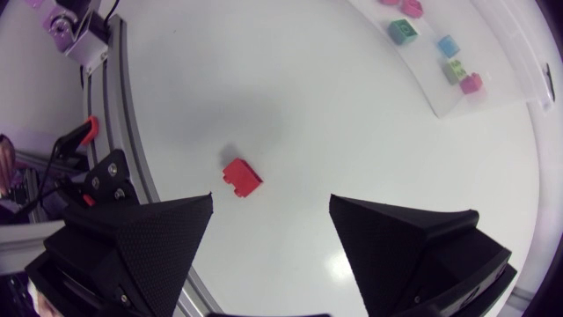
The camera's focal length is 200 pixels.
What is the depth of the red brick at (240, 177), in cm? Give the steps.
True size ~ 3.3 cm
Edge pixels: (228, 163), (252, 191)
Apparent size = sqrt((252 - 228)**2 + (191 - 163)**2) = 37 px
Depth = focal length * true size / apparent size = 200 * 3.3 / 37 = 17.8 cm
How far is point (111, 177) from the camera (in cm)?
16.2
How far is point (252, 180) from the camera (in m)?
0.172
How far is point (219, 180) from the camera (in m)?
0.205
